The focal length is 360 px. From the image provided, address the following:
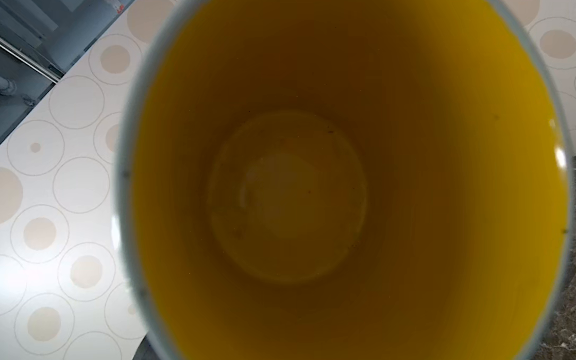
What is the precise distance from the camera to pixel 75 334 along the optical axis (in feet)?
2.378

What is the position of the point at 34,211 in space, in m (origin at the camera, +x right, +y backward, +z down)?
(-0.479, -0.750, 0.058)

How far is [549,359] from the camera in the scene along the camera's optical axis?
450 millimetres

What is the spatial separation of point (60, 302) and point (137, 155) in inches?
32.09

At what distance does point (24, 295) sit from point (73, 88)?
383mm

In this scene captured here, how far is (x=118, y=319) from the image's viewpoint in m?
0.730

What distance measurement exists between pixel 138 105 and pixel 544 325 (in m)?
0.070

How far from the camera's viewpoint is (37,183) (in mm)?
757

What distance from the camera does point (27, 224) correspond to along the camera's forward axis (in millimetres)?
747

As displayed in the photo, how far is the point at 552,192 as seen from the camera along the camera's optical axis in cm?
5.7

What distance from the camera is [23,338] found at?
0.722m

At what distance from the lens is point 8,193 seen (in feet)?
2.470

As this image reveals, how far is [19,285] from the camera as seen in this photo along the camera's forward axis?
733mm

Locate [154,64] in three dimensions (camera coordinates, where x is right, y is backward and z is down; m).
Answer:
(-0.019, -0.056, -0.016)

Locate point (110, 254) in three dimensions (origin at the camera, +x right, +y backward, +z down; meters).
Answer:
(-0.340, -0.744, 0.137)
